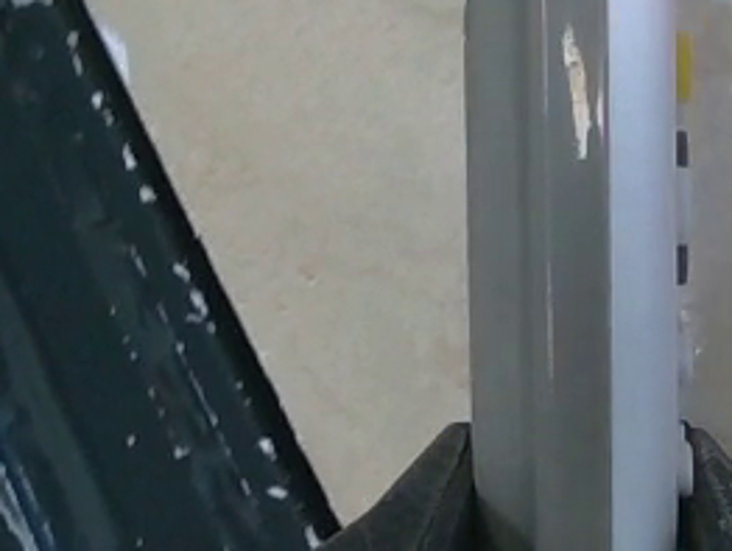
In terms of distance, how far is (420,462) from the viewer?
12.6 cm

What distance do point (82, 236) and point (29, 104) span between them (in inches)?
1.25

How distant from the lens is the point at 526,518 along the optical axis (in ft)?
0.351

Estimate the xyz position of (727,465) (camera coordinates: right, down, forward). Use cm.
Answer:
(4.0, 2.1, 11.8)

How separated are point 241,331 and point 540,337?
0.130 meters

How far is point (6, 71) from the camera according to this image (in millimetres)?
257

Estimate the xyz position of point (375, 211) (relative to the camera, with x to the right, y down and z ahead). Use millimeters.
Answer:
(2, -12, 213)

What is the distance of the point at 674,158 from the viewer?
0.341 ft

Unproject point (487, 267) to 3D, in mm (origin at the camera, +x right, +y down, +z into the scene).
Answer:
(13, -1, 113)

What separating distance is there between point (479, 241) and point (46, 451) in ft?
0.525

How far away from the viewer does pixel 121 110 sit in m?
0.243

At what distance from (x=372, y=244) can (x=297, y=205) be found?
0.061 ft

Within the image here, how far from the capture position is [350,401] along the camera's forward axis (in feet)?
0.708

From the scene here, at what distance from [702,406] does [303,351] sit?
8.0 centimetres

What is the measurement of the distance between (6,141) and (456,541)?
0.601 ft

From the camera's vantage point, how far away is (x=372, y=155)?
21.4cm

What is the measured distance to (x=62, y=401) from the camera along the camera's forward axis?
0.247 m

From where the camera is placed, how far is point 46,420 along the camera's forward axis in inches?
9.79
